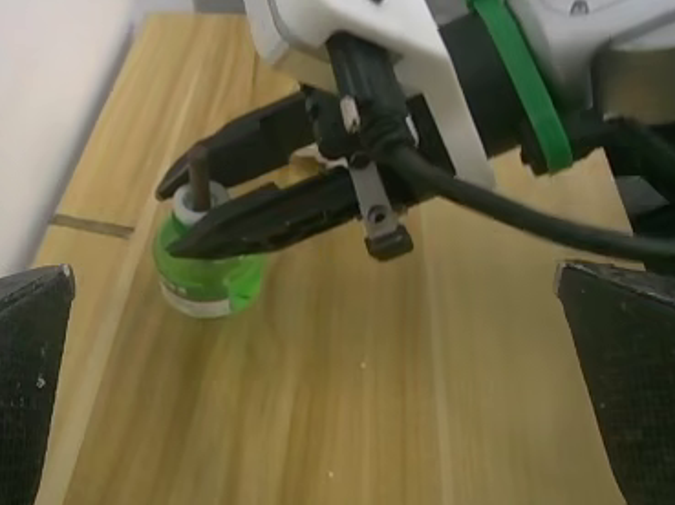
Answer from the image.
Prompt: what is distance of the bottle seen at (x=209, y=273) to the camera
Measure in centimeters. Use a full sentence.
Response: The camera sees the bottle seen at (x=209, y=273) at a depth of 29.2 cm.

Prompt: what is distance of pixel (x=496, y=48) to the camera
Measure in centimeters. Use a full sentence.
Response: The camera sees pixel (x=496, y=48) at a depth of 22.5 cm.

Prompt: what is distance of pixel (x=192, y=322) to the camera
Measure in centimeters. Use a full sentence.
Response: The camera sees pixel (x=192, y=322) at a depth of 30.9 cm.

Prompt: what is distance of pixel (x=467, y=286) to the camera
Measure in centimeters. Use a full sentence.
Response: The camera sees pixel (x=467, y=286) at a depth of 32.6 cm.

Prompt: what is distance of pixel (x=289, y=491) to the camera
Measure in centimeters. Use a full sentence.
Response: The camera sees pixel (x=289, y=491) at a depth of 25.8 cm.

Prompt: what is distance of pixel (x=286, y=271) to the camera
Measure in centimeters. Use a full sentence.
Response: The camera sees pixel (x=286, y=271) at a depth of 33.0 cm.

